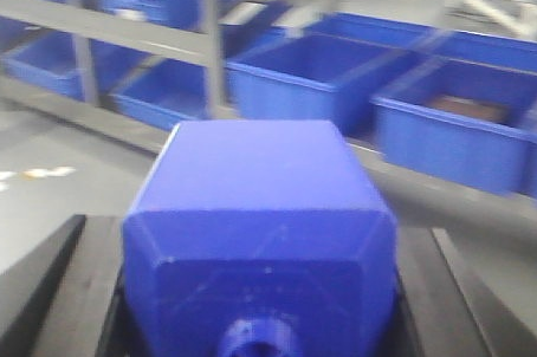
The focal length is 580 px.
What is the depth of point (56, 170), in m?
2.328
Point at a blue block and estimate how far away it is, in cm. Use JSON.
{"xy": [259, 227], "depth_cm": 8.9}
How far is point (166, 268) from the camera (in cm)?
8.7
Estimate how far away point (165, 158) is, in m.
0.112
